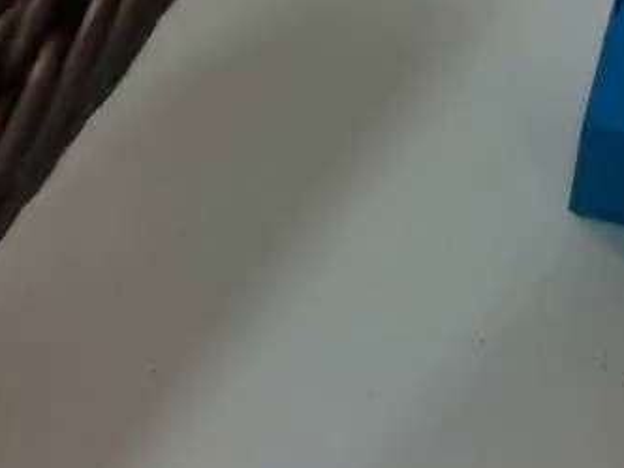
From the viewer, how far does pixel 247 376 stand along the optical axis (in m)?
0.307

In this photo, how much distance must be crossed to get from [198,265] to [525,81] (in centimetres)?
11.0

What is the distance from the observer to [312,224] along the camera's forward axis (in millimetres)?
324

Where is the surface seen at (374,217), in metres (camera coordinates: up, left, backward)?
(0.005, -0.018, -0.323)

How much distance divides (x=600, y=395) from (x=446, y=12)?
5.07 inches

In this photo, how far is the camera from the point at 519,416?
0.294m

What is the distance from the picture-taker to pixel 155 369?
31.1 cm

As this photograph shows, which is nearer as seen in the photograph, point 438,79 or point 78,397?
point 78,397

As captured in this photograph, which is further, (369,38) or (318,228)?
(369,38)

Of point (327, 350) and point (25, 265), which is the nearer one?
point (327, 350)

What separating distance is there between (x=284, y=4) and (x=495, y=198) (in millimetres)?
93

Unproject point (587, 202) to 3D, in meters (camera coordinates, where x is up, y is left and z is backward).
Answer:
(0.009, -0.075, -0.308)

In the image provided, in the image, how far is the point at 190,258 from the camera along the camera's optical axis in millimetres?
324

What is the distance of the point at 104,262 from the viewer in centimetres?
32.6

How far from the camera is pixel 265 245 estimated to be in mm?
323

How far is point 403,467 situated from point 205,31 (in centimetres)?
15.0

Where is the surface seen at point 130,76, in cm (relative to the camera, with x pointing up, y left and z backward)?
(4.8, 5.5, -35.2)

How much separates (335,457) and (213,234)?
7.4cm

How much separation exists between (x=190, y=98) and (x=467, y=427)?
0.130 m

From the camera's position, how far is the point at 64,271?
327 millimetres

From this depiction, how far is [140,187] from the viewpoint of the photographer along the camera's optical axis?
33.6 centimetres
